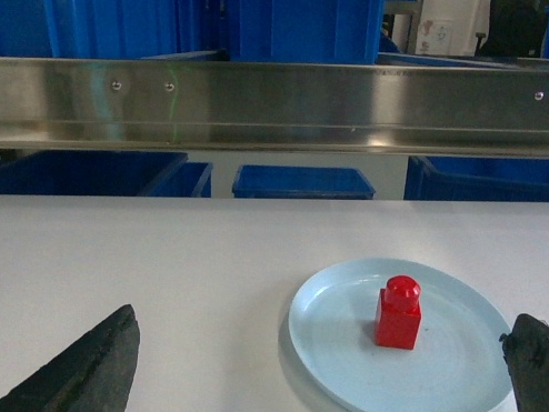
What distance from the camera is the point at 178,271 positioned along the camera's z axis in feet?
1.493

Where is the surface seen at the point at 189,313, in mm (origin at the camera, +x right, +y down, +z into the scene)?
(-76, 97, 400)

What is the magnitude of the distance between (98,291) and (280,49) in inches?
28.19

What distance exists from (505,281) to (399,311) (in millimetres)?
177

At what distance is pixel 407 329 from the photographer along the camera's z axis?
0.345m

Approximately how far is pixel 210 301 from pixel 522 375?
0.346 m

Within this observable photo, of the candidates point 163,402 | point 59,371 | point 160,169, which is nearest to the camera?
point 59,371

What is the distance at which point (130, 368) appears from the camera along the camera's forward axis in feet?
0.310

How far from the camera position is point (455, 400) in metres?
0.315

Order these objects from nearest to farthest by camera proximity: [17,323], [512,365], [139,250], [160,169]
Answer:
[512,365], [17,323], [139,250], [160,169]

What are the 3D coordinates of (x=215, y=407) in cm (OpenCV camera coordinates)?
(-4.3, 14.4, 31.4)

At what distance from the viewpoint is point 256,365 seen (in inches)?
13.66

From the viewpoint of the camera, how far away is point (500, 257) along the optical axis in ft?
1.610

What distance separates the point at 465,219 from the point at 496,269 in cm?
10.8

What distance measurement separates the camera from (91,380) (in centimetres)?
7.7

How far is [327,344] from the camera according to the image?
36.0cm

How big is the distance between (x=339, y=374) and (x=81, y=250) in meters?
0.309

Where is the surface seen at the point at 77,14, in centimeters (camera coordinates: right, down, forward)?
(-20.9, -20.2, 48.1)

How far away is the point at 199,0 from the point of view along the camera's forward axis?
37.67 inches

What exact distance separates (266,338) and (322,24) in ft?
2.544

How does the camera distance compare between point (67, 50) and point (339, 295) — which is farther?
point (67, 50)

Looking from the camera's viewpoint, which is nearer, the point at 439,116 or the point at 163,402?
the point at 163,402

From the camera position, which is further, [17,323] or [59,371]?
[17,323]
